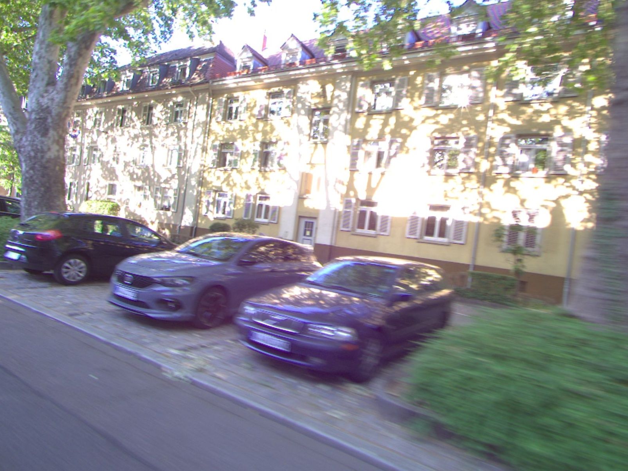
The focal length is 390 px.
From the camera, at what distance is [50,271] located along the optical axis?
7764mm

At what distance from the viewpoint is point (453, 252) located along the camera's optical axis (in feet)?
54.0

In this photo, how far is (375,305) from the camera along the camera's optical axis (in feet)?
15.3

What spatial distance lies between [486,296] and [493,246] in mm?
4203

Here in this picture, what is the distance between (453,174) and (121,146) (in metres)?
25.3

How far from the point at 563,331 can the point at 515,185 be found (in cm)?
1323

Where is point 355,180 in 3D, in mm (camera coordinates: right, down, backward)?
(2106, -2634, -19376)

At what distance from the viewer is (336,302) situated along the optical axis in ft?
15.1

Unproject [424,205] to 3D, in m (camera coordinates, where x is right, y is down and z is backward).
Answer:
(4.97, -1.30, -17.35)

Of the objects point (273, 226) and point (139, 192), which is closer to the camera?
point (273, 226)

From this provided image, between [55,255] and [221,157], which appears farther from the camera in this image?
[221,157]

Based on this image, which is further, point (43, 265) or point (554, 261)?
point (554, 261)

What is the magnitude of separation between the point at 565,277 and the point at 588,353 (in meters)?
12.8

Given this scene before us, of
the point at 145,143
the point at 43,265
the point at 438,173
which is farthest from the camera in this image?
the point at 145,143

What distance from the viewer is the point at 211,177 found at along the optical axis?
25.1 m

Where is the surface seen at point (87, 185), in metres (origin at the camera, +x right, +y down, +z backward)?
(-18.62, -3.98, -32.67)

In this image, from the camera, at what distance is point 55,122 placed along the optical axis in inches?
438

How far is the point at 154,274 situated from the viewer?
562 centimetres

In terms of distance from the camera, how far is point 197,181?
25.4 meters

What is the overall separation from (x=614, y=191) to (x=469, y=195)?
42.0ft

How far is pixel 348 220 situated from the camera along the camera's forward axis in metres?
19.4

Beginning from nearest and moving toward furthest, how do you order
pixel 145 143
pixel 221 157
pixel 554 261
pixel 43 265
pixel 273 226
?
pixel 43 265 < pixel 554 261 < pixel 273 226 < pixel 221 157 < pixel 145 143

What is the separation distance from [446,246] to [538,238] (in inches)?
139
